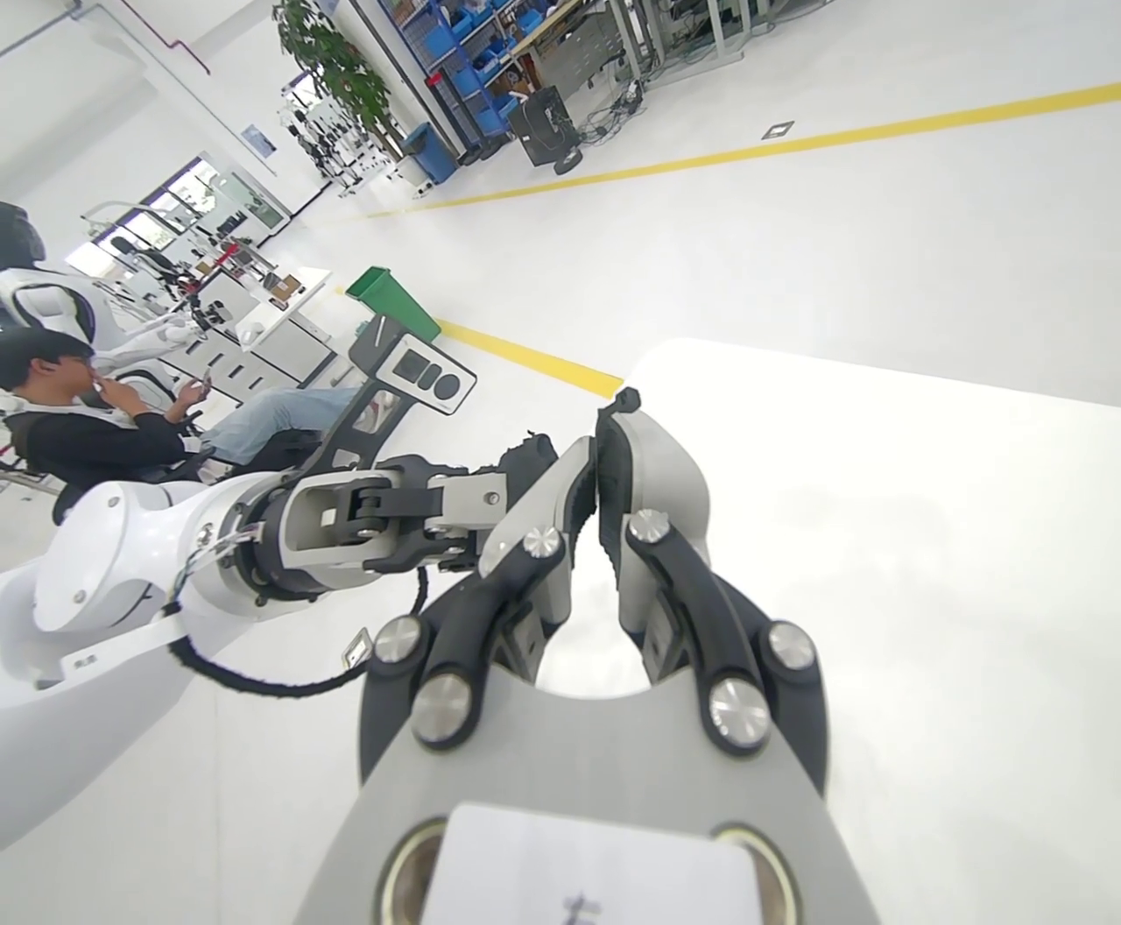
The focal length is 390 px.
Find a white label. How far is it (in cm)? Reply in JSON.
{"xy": [508, 865], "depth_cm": 4.3}
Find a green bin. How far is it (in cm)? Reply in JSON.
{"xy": [375, 287], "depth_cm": 216.4}
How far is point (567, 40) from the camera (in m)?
3.156
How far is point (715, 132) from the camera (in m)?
2.301
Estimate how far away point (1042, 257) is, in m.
1.061
